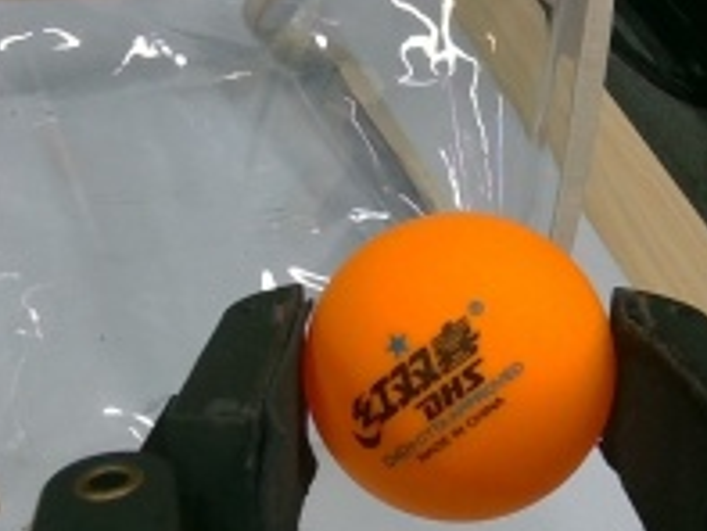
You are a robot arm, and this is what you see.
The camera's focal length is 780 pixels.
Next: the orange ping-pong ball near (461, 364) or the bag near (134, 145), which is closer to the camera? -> orange ping-pong ball
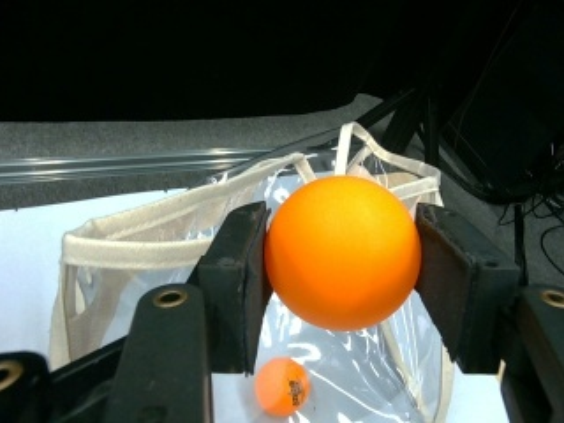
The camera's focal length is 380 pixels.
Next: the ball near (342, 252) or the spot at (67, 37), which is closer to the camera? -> ball near (342, 252)
